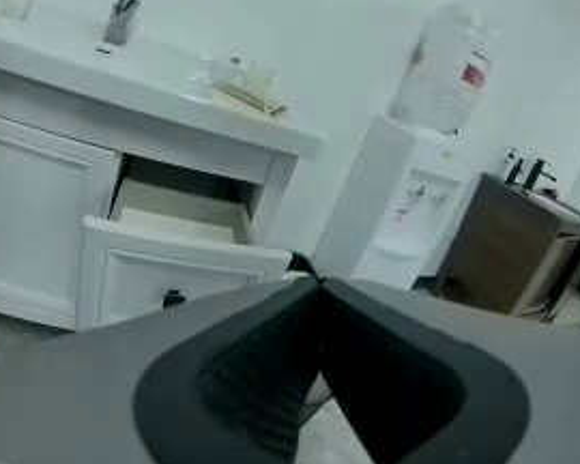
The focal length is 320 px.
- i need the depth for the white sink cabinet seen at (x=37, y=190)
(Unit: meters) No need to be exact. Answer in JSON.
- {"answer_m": 0.53}
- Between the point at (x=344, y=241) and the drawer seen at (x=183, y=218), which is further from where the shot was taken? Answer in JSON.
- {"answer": "point at (x=344, y=241)"}
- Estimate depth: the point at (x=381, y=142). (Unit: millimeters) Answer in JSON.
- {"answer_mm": 1061}
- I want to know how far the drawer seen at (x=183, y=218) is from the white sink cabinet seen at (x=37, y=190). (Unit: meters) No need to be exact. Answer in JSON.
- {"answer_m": 0.28}
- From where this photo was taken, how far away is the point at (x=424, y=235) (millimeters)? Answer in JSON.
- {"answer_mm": 1139}
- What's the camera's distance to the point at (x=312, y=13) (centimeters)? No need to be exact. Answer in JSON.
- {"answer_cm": 86}
